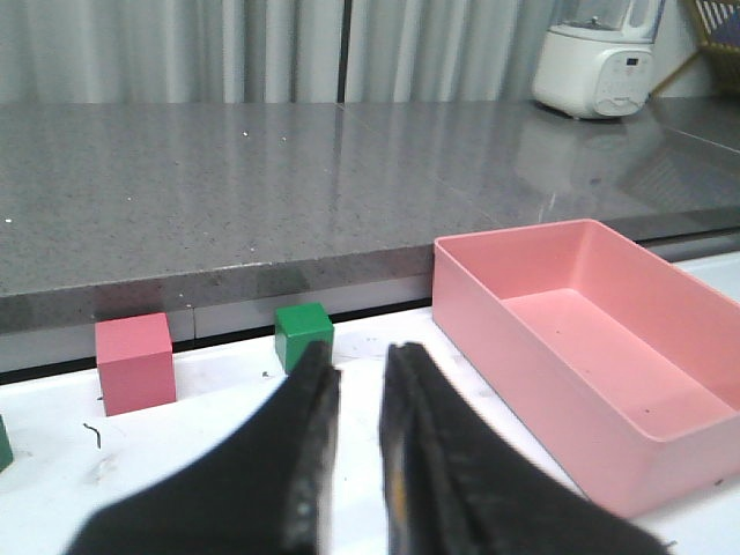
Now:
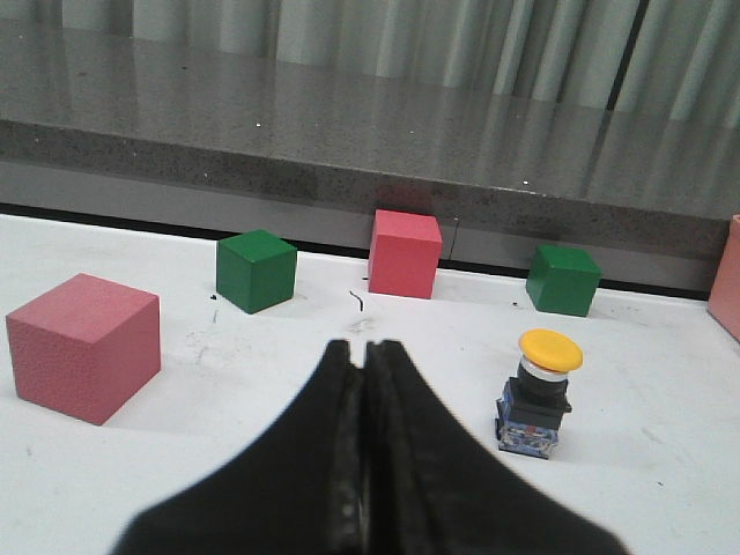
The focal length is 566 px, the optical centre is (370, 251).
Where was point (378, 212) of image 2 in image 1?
[98, 326]
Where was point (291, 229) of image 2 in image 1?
[1, 364]
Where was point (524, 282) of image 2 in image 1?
[273, 341]
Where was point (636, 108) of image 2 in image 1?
[363, 95]
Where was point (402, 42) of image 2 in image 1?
[110, 62]
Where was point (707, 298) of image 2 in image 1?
[432, 305]
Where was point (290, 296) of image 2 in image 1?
[10, 462]
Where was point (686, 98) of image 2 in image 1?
[403, 80]
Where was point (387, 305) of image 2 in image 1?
[129, 428]
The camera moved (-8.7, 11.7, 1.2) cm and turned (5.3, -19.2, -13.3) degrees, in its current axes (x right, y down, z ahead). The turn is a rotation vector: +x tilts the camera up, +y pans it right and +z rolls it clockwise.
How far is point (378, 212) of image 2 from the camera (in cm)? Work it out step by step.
In image 1: (98, 326)
Lens distortion: small
Without the rotation = (98, 326) rotated by (-5.3, 19.2, 13.3) degrees = (288, 331)
Parallax in y = 331 - 212 = 119 px
Pixels from centre = 331 - 251 = 80 px
Depth = (focal length * move down - pixels from centre * move ahead) / parallax = (566 * 11.7 - 80 * 1.2) / 119 = (6622.2 - 96) / 119 = 6526.2 / 119 = 54.8 cm
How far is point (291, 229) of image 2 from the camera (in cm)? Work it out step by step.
In image 1: (1, 364)
Lens distortion: small
Without the rotation = (1, 364) rotated by (-5.3, 19.2, 13.3) degrees = (207, 342)
Parallax in y = 342 - 229 = 113 px
Pixels from centre = 342 - 251 = 91 px
Depth = (focal length * move down - pixels from centre * move ahead) / parallax = (566 * 11.7 - 91 * 1.2) / 113 = (6622.2 - 109.2) / 113 = 6513 / 113 = 57.6 cm
